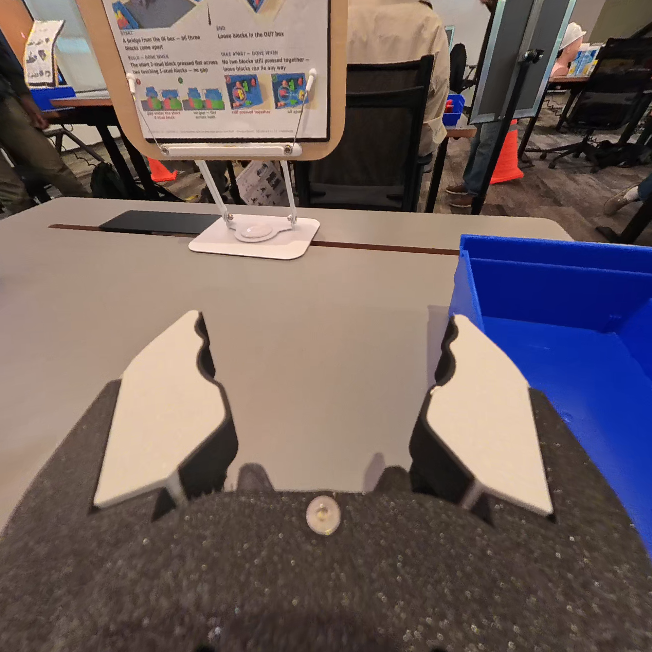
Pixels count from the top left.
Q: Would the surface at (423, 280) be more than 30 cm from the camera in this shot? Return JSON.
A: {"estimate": true}
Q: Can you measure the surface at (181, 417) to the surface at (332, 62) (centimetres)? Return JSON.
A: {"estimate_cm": 44.7}
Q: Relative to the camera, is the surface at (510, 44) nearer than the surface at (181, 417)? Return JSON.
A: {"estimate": false}
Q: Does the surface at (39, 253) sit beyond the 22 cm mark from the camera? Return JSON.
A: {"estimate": true}
